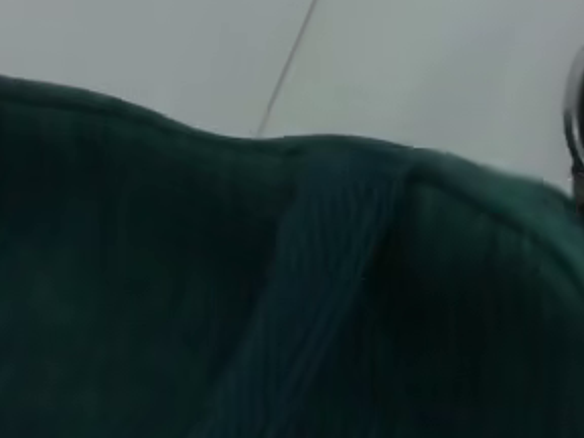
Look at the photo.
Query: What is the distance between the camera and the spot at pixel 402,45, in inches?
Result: 30.3
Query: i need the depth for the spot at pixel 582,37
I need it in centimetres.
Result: 96.8
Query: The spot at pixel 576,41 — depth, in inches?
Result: 37.8
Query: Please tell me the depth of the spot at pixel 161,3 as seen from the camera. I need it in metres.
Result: 0.586
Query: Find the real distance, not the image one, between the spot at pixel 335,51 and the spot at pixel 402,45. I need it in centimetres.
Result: 7.1
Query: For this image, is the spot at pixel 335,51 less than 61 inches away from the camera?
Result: Yes.
